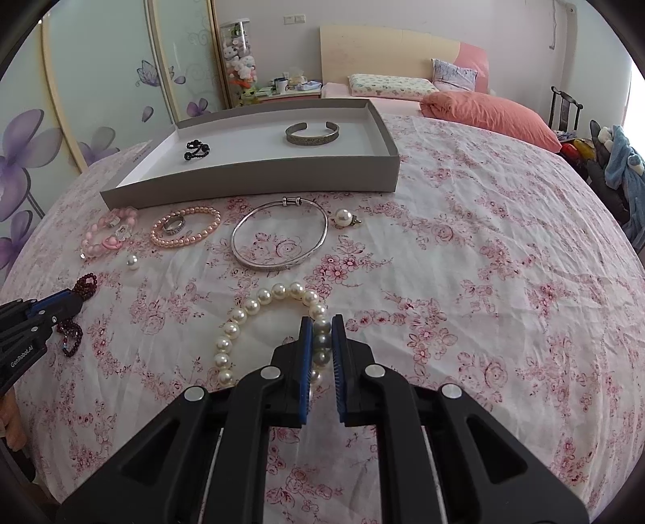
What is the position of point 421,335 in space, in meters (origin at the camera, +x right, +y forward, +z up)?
(0.053, 0.120, -0.039)

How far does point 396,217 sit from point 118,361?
0.732 feet

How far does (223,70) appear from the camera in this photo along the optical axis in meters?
1.555

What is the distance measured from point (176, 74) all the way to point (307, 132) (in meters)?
1.569

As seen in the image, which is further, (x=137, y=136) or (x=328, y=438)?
(x=137, y=136)

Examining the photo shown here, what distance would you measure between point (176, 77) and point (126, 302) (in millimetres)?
1713

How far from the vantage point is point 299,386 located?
71mm

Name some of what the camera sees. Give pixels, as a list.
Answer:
- white pearl bracelet (257, 306)

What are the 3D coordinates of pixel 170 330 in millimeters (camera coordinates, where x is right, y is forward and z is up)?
(-93, 128, -42)

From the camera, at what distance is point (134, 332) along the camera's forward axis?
0.412ft

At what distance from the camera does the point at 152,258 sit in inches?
6.57

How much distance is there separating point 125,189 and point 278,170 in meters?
0.170

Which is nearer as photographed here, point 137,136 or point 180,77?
point 137,136

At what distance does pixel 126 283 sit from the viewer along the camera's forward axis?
15.2 centimetres

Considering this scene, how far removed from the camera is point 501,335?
11.3cm

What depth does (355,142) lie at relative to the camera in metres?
0.262

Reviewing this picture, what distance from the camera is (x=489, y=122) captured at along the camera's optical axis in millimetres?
771

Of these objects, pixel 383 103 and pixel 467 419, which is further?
pixel 383 103
